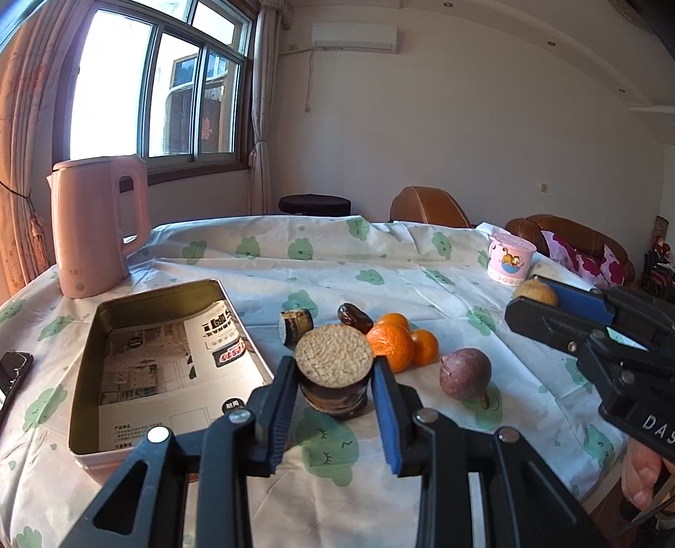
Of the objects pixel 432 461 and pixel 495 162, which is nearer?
pixel 432 461

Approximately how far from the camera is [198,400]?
18.4 centimetres

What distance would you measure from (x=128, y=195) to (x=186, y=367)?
4.224 feet

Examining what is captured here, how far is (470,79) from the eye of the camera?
6.349ft

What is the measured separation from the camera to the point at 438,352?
0.272 metres

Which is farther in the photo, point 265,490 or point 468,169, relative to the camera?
point 468,169

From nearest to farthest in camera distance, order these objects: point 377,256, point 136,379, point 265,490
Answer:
point 265,490
point 136,379
point 377,256

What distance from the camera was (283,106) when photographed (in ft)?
7.496

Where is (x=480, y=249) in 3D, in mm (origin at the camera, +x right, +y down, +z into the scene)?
(321, -60, 562)

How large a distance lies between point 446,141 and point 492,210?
81.5cm

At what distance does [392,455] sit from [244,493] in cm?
4.3

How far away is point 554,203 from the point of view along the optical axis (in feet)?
7.293

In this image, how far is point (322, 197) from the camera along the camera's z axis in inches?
91.66

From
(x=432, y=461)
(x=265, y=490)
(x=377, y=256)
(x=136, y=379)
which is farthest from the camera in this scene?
(x=377, y=256)

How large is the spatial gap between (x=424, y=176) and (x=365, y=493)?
2626 millimetres

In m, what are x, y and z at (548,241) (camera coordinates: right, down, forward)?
(1.873, -0.332, 1.920)

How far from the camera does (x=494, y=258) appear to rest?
485 mm

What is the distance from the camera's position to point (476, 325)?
1.041 ft

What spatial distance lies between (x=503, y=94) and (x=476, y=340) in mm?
2888

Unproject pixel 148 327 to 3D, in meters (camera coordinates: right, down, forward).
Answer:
(-0.214, 0.057, 0.255)

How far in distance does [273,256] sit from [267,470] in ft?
1.394

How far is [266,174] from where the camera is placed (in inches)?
90.75

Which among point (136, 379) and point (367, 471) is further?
point (136, 379)
